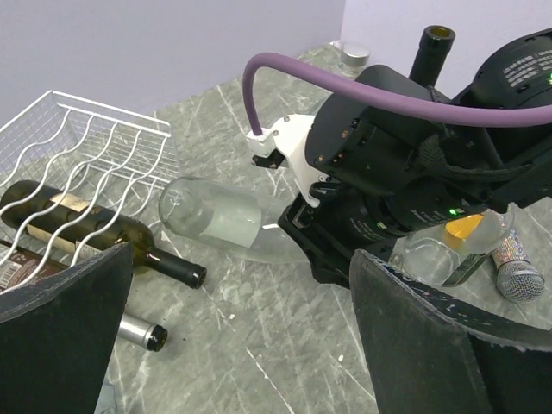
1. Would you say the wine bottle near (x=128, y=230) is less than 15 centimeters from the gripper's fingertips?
No
